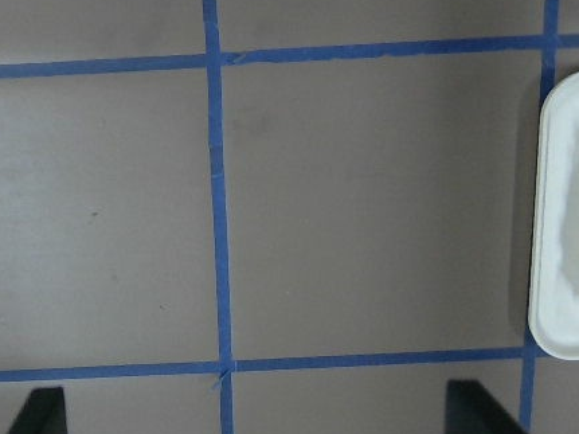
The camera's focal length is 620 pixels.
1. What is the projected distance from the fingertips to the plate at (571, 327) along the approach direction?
The forward offset of the plate at (571, 327) from the gripper's fingertips along the gripper's pointing direction is 31.2 centimeters.
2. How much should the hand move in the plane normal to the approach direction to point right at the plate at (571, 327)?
Aligning the claw with the plate at (571, 327) in gripper coordinates takes 26.9 centimeters right and 9.6 centimeters down.
